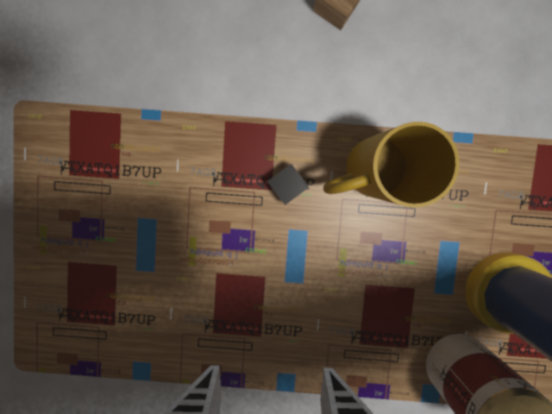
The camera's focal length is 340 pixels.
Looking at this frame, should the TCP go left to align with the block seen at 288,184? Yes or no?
no

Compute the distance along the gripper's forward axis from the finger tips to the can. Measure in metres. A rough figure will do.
0.14 m

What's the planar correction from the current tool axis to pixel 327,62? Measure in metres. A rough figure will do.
0.06 m to the right, then 0.09 m up

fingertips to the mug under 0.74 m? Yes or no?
yes

